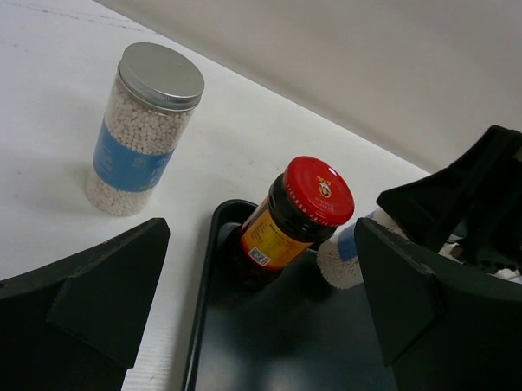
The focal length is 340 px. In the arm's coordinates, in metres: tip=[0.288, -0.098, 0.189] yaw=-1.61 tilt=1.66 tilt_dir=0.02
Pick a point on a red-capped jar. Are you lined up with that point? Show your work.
Red-capped jar: at (308, 201)
Going straight down, the gripper lands at: (143, 351)
Gap right in the image ≈ 0.062 m
Gap up in the image ≈ 0.076 m
Image right, in the arm's axes = (cos(yaw), sin(yaw)) = (cos(-1.61), sin(-1.61)) = (-0.039, -0.999)
Image up, in the arm's axes = (-sin(yaw), cos(yaw)) = (0.999, -0.039)
Move = gap right * image right + gap up * image up = 0.062 * (-0.039, -0.999) + 0.076 * (0.999, -0.039) = (0.074, -0.065) m
Target = tip + move = (0.288, -0.098) + (0.074, -0.065) = (0.362, -0.163) m
Distance to move = sqrt(0.074^2 + (-0.065)^2) = 0.098 m
Lined up (within 0.02 m)? 0.098 >= 0.02, so no
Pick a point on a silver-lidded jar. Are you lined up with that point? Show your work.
Silver-lidded jar: at (158, 86)
Going straight down, the gripper lands at: (143, 351)
Gap right in the image ≈ -0.064 m, after correcting for the viewing angle (in raw pixels, the point is right of the landing spot)
Gap up in the image ≈ 0.109 m
Image right, in the arm's axes = (cos(yaw), sin(yaw)) = (cos(-1.61), sin(-1.61)) = (-0.039, -0.999)
Image up, in the arm's axes = (-sin(yaw), cos(yaw)) = (0.999, -0.039)
Move = gap right * image right + gap up * image up = -0.064 * (-0.039, -0.999) + 0.109 * (0.999, -0.039) = (0.111, 0.060) m
Target = tip + move = (0.288, -0.098) + (0.111, 0.060) = (0.399, -0.038) m
Distance to move = sqrt(0.111^2 + 0.060^2) = 0.126 m
Lined up (within 0.02 m)? 0.126 >= 0.02, so no
